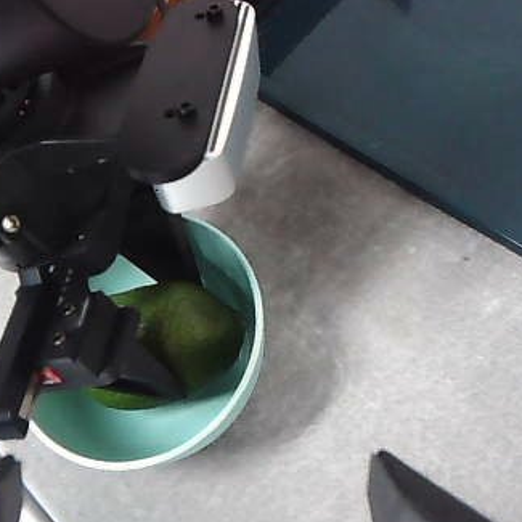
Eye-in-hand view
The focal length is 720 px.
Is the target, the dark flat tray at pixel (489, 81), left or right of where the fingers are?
right

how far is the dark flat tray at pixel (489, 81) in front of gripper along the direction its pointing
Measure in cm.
27.6 centimeters

